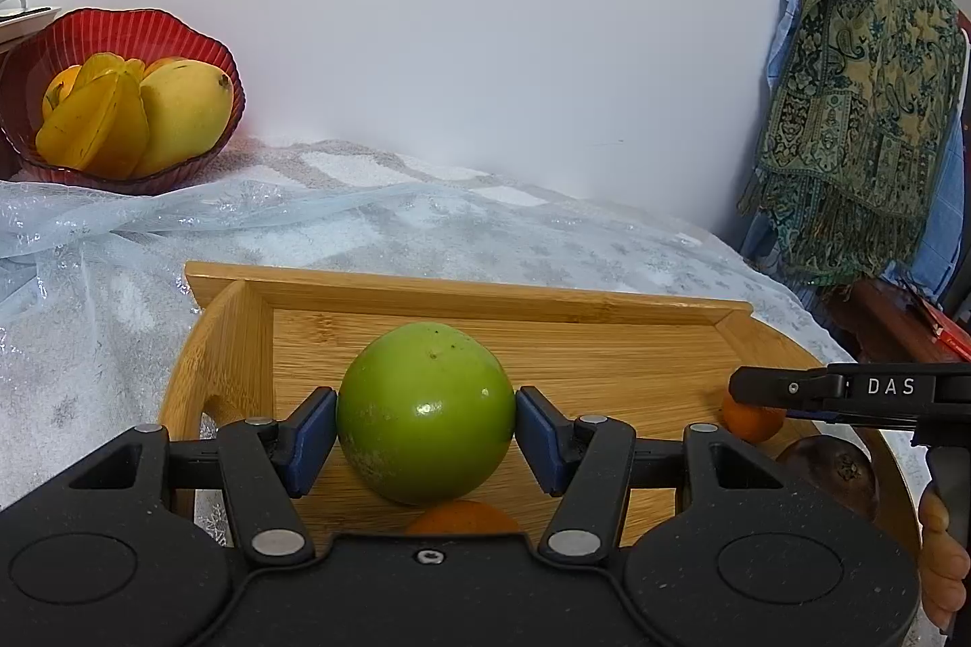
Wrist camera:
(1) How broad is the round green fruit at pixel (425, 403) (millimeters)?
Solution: About 51 millimeters.
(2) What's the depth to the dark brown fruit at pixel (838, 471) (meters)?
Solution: About 0.153 meters.
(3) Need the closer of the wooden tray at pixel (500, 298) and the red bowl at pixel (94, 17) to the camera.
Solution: The wooden tray.
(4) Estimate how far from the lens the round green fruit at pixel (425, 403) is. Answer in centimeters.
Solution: About 12.6 centimeters.
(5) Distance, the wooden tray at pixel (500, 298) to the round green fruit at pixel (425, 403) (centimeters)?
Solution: About 14.0 centimeters.
